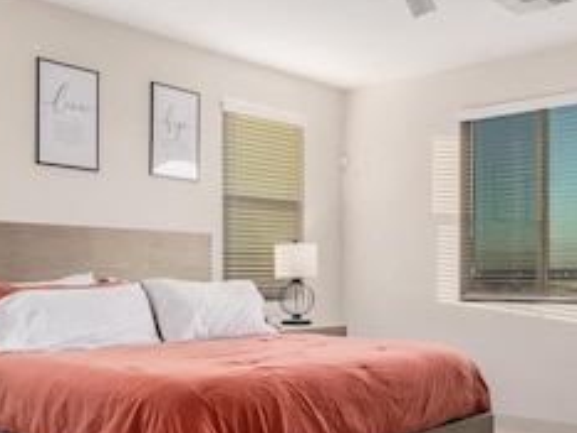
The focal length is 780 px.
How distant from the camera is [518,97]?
5.36 metres

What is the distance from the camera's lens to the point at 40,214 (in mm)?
4291

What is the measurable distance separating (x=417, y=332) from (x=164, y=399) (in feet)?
11.8

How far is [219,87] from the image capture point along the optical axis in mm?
5375

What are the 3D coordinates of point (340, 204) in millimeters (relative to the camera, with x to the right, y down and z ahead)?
(415, -85, 6282)

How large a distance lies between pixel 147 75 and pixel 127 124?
0.36 m

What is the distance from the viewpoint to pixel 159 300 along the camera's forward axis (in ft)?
13.4

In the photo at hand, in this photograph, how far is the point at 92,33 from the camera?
15.1ft

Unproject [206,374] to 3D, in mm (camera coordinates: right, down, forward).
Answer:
(-273, 534, 2582)

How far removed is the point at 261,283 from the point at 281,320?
0.31 m

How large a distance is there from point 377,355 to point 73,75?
2412 mm

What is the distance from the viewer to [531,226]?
210 inches

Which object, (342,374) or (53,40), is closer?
(342,374)

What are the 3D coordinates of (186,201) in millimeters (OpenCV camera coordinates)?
(-659, -85, 5102)

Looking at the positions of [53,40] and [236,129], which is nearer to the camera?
[53,40]

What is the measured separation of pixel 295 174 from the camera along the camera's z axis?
5.94 metres

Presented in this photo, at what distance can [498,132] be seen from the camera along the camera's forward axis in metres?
5.52

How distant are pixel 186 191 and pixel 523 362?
2.50 metres

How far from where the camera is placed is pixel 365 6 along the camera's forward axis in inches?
174

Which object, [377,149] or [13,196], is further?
[377,149]

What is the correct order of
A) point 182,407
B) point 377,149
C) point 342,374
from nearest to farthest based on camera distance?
point 182,407, point 342,374, point 377,149

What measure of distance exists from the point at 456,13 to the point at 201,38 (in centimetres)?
158

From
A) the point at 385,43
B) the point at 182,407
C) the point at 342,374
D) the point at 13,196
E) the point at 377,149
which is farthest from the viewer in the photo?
the point at 377,149
